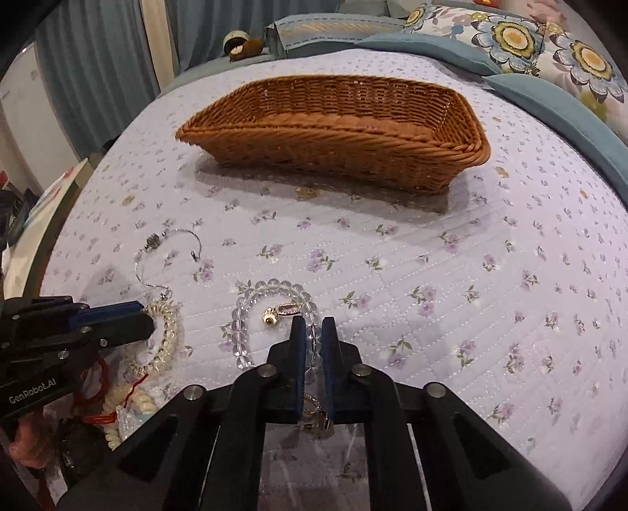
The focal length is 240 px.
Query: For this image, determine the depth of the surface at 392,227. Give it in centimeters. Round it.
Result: It's roughly 17cm from the lens.
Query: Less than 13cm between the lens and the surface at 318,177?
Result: No.
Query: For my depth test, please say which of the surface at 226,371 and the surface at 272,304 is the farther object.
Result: It would be the surface at 272,304.
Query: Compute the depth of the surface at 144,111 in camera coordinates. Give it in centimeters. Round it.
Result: Around 56cm.
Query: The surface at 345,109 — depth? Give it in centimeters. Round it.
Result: It's about 27cm away.
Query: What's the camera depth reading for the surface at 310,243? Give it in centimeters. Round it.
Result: Estimated at 16cm.
